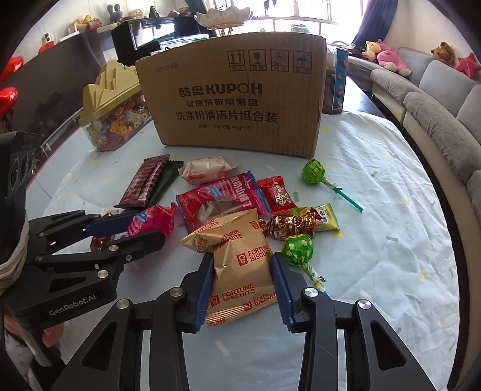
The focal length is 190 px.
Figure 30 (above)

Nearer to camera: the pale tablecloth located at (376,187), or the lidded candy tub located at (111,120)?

the pale tablecloth

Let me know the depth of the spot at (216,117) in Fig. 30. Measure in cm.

20.4 cm

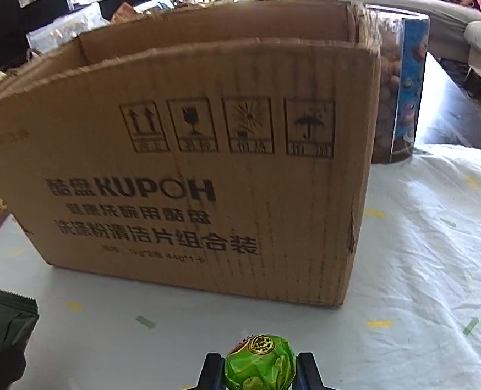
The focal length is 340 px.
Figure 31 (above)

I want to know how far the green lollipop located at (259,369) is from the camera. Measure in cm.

8.8 cm

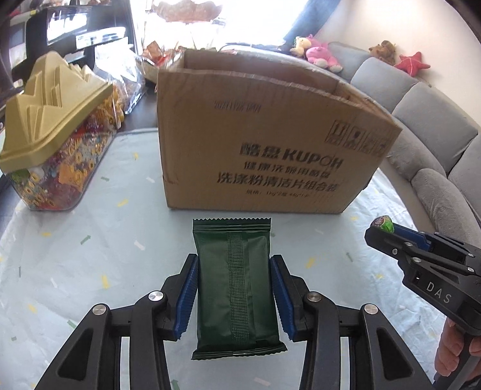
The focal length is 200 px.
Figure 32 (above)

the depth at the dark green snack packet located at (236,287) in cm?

10.1 cm

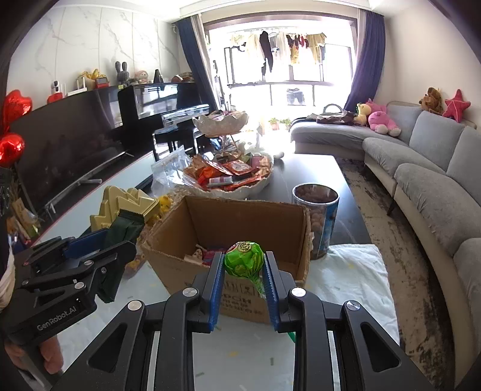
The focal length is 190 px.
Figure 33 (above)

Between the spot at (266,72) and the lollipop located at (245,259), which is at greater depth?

the spot at (266,72)

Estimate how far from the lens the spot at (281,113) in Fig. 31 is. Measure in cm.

11.2 cm

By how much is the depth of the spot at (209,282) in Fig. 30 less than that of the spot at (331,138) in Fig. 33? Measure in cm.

144.8 cm

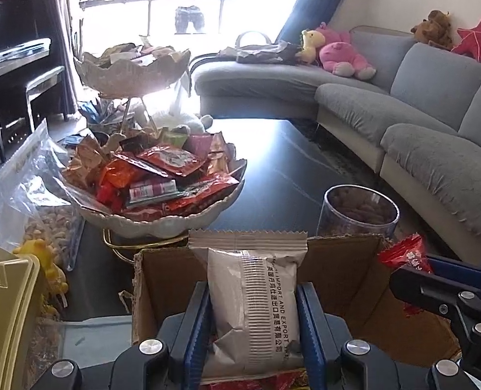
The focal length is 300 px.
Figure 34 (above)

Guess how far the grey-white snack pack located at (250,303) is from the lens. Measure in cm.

9.4 cm

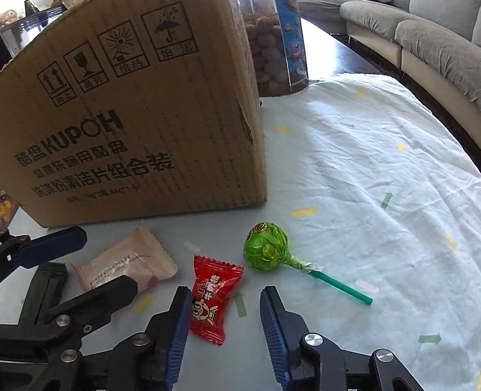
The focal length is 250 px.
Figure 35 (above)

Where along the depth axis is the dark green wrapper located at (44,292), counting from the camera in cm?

14.1 cm

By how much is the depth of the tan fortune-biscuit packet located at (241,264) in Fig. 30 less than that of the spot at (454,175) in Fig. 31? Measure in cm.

16.0 cm

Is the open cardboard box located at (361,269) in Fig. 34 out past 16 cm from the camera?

yes

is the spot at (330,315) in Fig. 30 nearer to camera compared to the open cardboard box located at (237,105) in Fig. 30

yes

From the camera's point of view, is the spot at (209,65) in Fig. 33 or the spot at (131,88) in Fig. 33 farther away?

the spot at (209,65) in Fig. 33

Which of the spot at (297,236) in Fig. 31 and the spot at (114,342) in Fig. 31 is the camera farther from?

the spot at (114,342) in Fig. 31

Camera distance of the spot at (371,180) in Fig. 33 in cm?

145.7 cm

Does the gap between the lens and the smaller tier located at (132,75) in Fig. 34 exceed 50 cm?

no

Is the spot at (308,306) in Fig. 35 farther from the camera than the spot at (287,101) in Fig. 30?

no

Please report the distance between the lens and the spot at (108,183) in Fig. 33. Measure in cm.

110.8 cm

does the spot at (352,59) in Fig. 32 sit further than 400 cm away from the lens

no

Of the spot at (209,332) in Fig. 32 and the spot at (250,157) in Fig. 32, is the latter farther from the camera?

yes

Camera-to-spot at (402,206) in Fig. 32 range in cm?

30.8 cm

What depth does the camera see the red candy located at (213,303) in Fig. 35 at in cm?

11.7 cm

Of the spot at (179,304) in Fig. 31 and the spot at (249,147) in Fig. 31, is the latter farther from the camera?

no

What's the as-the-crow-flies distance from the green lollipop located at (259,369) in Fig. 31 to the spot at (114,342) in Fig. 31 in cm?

13.7 cm

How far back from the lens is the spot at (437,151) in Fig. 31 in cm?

29.6 cm

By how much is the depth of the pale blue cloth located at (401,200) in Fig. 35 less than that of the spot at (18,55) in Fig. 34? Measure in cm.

115.1 cm

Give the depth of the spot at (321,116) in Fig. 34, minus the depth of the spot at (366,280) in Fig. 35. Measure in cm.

166.7 cm

